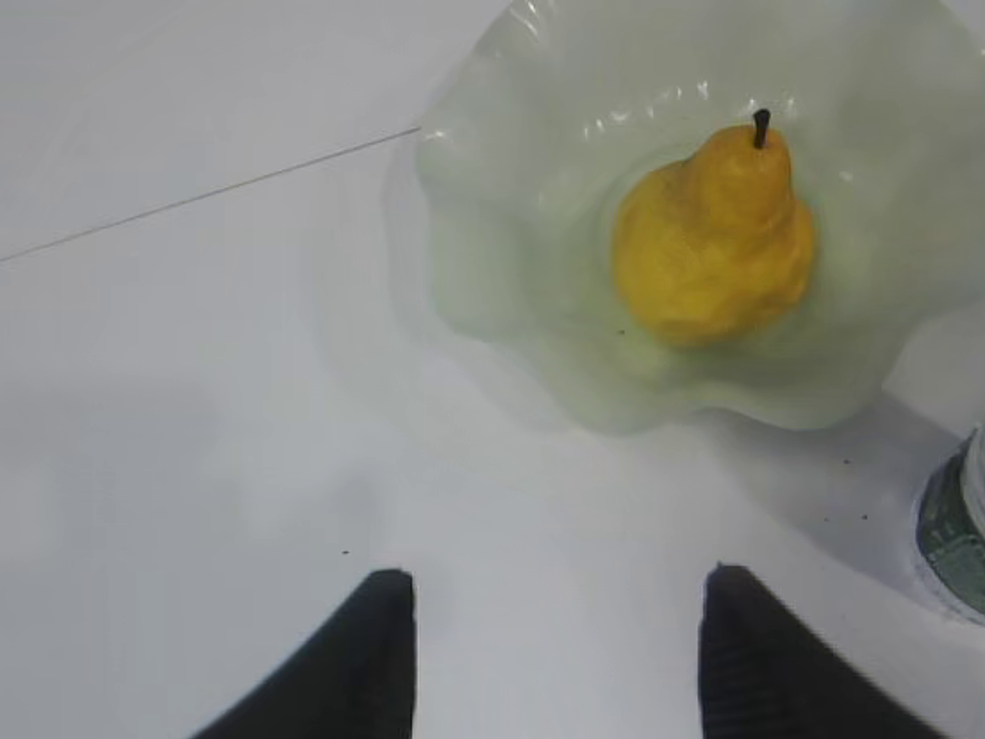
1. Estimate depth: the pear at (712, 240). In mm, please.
I'd say 299 millimeters.
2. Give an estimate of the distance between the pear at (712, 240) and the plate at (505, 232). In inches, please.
Close to 3.9 inches.
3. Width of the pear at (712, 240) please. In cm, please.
It measures about 7.2 centimeters.
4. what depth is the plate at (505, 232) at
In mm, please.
About 366 millimeters.
